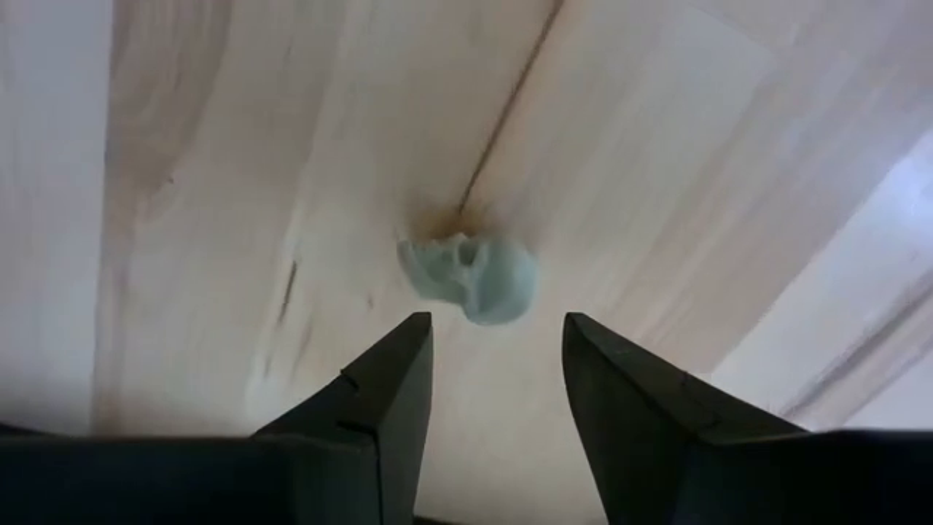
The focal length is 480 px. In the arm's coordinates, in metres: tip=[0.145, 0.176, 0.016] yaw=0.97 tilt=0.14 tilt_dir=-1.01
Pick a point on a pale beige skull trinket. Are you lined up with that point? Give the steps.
Pale beige skull trinket: pixel (470, 277)
Going straight down, the gripper lands at: (505, 317)
Error right in the picture ≈ -0.009 m
Error up in the picture ≈ 0.012 m
Picture right, in the arm's axes = (cos(yaw), sin(yaw)) = (cos(0.97), sin(0.97)) = (0.565, 0.825)
Picture up, in the arm's axes = (-sin(yaw), cos(yaw)) = (-0.825, 0.565)
Move = error right × picture right + error up × picture up = -0.009 × (0.565, 0.825) + 0.012 × (-0.825, 0.565) = (-0.015, -0.001) m
Target = tip + move = (0.145, 0.176) + (-0.015, -0.001) = (0.130, 0.175) m
Length of the move = √((-0.015)² + (-0.001)²) = 0.015 m
Lined up (within 0.02 m)? 0.015 < 0.02, so yes
